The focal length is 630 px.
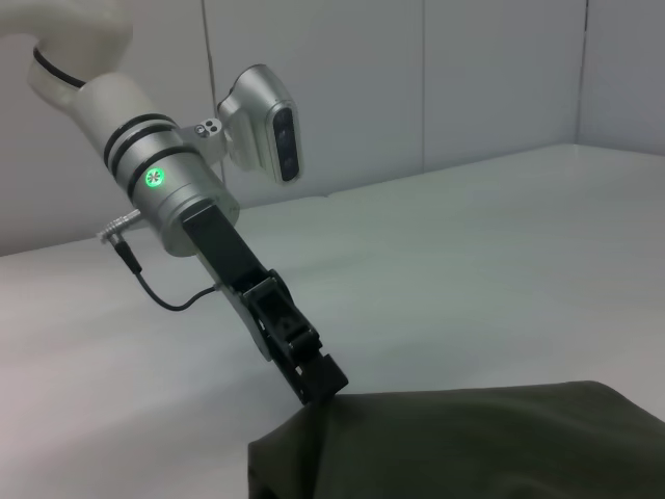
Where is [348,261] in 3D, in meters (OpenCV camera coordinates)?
(0.012, 0.011, 0.728)

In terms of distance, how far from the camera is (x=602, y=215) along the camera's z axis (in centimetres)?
84.1

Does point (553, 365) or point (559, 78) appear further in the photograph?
point (559, 78)

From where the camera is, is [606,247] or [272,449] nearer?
[272,449]

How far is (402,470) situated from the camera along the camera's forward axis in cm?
37.5

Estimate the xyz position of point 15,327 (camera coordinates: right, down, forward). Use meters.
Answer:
(-0.312, 0.073, 0.613)

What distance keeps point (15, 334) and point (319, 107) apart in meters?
0.580

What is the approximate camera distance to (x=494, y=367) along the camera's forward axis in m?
0.483

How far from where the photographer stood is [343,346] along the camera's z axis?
527mm

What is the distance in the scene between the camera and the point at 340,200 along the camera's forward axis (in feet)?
3.285

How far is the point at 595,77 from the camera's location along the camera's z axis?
1236mm

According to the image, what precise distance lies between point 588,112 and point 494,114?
216mm

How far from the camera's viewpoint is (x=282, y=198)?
1.017 m

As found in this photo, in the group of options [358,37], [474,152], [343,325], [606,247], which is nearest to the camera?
[343,325]

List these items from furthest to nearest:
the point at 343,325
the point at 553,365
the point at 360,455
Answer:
the point at 343,325
the point at 553,365
the point at 360,455

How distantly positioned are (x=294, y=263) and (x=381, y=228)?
0.161 meters

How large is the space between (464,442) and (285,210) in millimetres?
611

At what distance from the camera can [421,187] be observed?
3.436 feet

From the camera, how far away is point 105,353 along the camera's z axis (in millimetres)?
549

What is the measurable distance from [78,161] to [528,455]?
2.300 ft

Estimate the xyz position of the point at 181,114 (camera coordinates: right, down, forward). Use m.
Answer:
(-0.222, -0.194, 0.895)

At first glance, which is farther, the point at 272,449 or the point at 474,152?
the point at 474,152

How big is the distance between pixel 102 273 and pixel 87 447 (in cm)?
34.8
